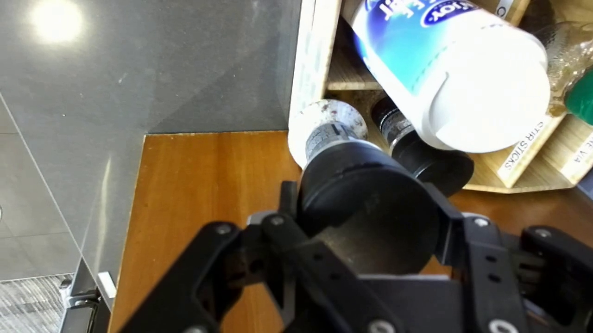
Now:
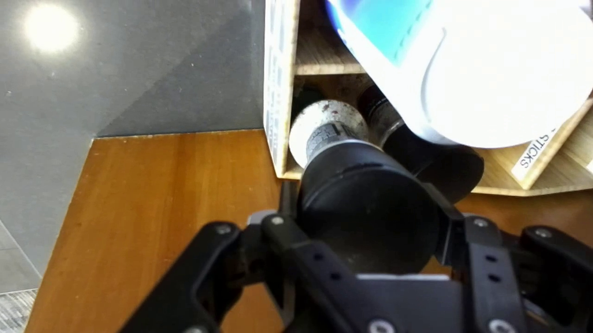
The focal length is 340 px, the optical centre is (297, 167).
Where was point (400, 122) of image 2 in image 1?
[408, 129]
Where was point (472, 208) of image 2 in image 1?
[462, 203]
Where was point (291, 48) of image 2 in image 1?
[325, 70]
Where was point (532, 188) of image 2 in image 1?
[513, 187]
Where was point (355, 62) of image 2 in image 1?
[373, 80]
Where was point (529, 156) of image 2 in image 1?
[512, 160]
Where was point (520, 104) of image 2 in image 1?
[497, 124]
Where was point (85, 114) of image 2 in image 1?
[141, 114]
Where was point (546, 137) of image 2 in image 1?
[526, 145]
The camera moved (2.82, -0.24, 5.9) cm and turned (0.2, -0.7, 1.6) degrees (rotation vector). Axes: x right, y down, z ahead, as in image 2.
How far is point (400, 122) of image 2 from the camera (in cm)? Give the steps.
Same point in image 1: (408, 129)
Lens distortion: small
Without the rotation = (408, 129) rotated by (-0.2, 0.7, -1.6) degrees = (411, 127)
Disparity in x = 411 − 400 = 11 px
Pixels from centre = 411 − 297 = 114 px
Depth = (focal length × move right − pixels from centre × move ahead) ÷ disparity = (340 × 2.82 − 114 × 5.9) ÷ 11 = (958.8 − 672.6) ÷ 11 = 286.2 ÷ 11 = 26.0 cm
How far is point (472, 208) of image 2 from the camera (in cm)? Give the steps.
Same point in image 1: (462, 203)
Lens distortion: small
Without the rotation = (462, 203) rotated by (-0.2, 0.7, -1.6) degrees = (468, 200)
Disparity in y = 200 − 208 = -8 px, too small to triangulate
Depth by eye ≈ 29.6 cm
